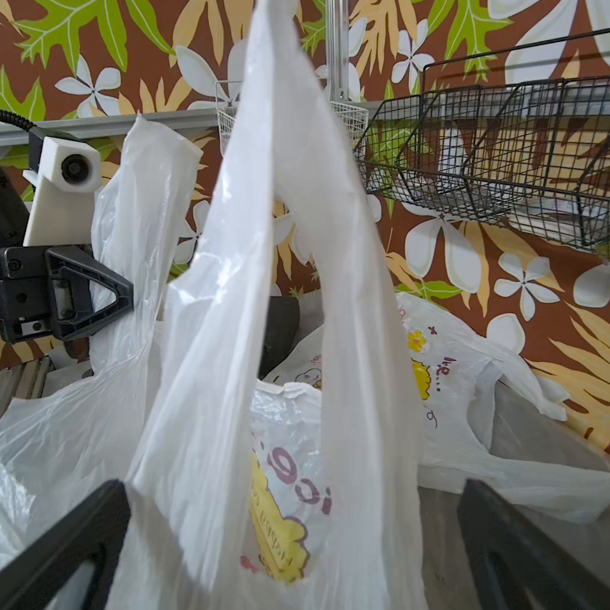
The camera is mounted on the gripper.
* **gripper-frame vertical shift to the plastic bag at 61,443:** Down 4.2 cm.
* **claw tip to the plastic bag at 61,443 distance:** 13.3 cm.
